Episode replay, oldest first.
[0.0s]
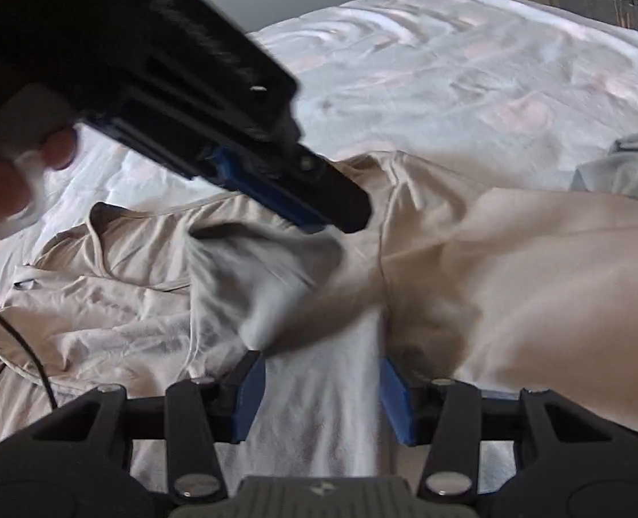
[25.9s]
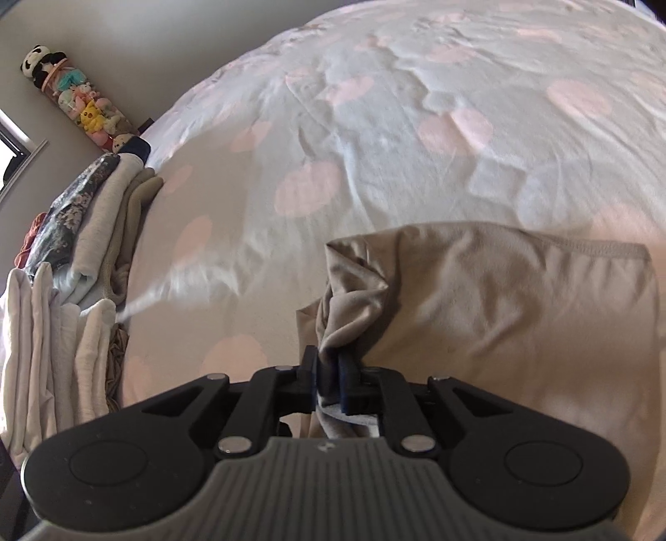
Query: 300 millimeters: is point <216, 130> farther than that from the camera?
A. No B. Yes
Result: B.
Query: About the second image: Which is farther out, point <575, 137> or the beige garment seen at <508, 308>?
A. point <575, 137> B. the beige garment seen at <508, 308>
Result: A.
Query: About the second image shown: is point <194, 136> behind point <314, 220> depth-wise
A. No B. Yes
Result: B.
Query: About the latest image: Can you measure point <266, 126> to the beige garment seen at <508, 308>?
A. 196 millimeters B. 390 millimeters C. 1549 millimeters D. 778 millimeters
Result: B.
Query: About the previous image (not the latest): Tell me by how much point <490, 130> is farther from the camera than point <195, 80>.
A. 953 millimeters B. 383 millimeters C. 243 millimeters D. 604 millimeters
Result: C.
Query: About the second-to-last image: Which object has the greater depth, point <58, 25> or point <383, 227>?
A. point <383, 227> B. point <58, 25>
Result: A.
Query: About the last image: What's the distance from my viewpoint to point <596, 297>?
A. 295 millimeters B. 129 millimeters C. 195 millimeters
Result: B.
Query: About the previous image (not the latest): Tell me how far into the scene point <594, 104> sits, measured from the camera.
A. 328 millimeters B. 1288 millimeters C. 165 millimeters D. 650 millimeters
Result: A.
